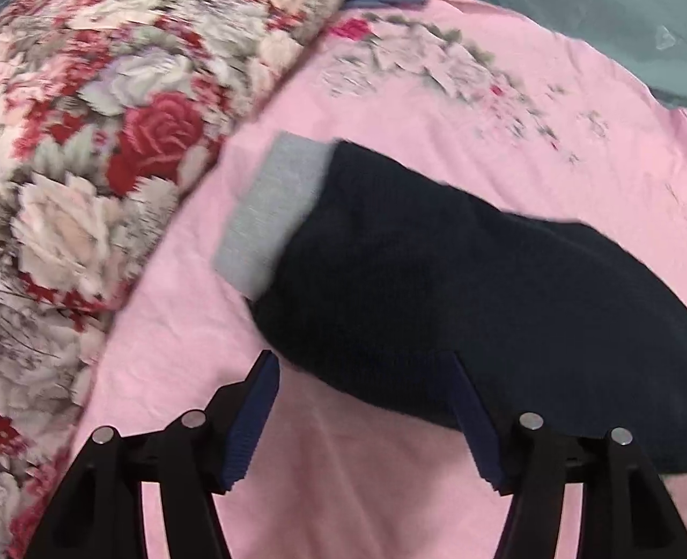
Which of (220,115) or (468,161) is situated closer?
(220,115)

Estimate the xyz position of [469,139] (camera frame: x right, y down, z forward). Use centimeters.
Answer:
(11.4, -12.8, 26.9)

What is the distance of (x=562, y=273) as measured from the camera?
7.00 inches

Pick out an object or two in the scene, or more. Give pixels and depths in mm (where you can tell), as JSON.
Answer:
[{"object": "rolled floral quilt", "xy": [93, 145], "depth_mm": 132}, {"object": "grey cuff", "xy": [275, 215], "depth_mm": 167}, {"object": "pink bedsheet", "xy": [361, 521], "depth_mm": 141}, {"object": "teal patterned blanket", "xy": [629, 11]}]

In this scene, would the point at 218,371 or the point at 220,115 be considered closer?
the point at 218,371

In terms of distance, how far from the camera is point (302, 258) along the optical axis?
6.45 inches

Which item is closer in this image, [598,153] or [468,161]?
[468,161]

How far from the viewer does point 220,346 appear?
183 mm

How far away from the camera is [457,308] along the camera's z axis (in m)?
0.161

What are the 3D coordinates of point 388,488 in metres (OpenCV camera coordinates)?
(0.023, 0.113, 0.152)

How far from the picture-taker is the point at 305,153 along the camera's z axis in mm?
176

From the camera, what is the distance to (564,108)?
30.2 cm

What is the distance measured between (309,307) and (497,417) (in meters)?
0.102

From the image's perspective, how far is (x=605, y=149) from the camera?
0.289 m

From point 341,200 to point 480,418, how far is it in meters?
0.130

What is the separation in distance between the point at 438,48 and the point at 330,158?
0.278 m

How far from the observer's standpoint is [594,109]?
0.309 metres

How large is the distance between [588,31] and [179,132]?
0.634 metres
